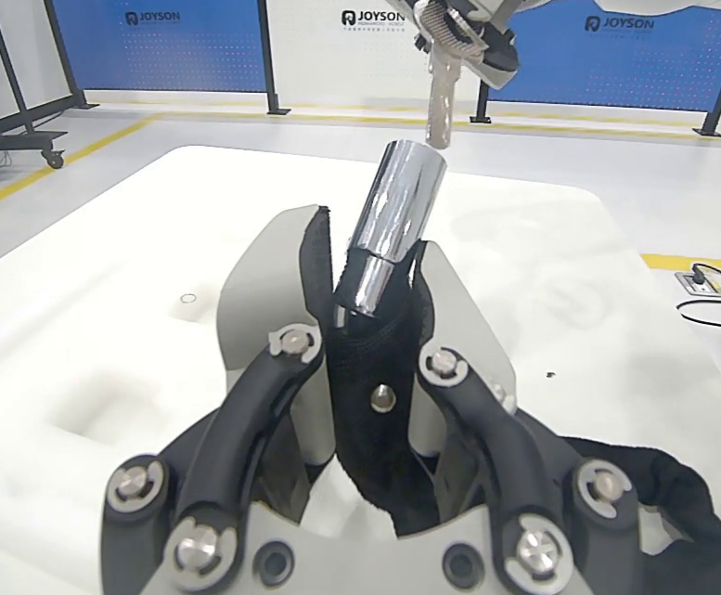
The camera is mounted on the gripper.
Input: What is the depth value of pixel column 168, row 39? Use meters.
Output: 2.93
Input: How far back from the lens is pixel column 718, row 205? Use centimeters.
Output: 192
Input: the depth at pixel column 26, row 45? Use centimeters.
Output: 281
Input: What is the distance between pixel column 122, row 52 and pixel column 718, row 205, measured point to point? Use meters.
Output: 3.81
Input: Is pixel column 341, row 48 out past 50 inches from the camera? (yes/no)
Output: Yes
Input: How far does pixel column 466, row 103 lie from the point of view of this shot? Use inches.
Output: 115
